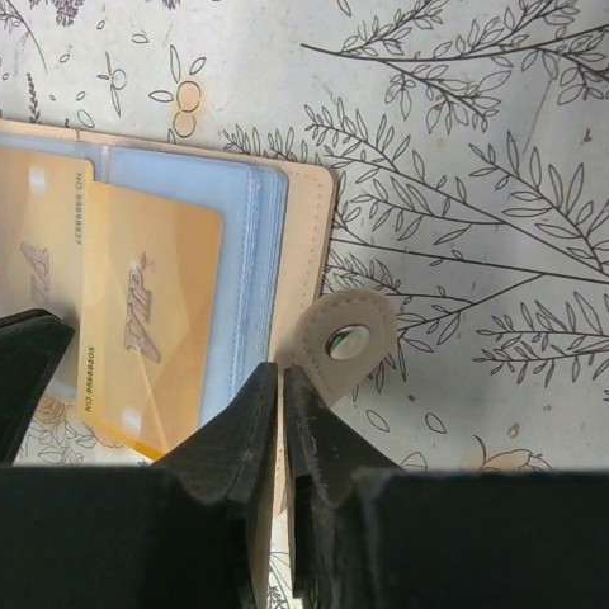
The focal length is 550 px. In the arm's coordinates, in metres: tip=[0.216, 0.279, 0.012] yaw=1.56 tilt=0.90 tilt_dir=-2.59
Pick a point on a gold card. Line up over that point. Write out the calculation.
Gold card: at (152, 235)
Where the gripper would land: (297, 371)
Error right in the image ≈ -0.049 m
Error up in the image ≈ 0.038 m
Image right, in the arm's axes = (cos(yaw), sin(yaw)) = (cos(1.56), sin(1.56)) = (0.011, 1.000)
Image up, in the arm's axes = (-sin(yaw), cos(yaw)) = (-1.000, 0.011)
Move = error right × image right + error up × image up = -0.049 × (0.011, 1.000) + 0.038 × (-1.000, 0.011) = (-0.039, -0.049) m
New position = tip + move = (0.216, 0.279) + (-0.039, -0.049) = (0.177, 0.230) m
Distance to move = √((-0.039)² + (-0.049)²) = 0.063 m
Lined up before moving (within 0.02 m)? 0.063 ≥ 0.02, so no
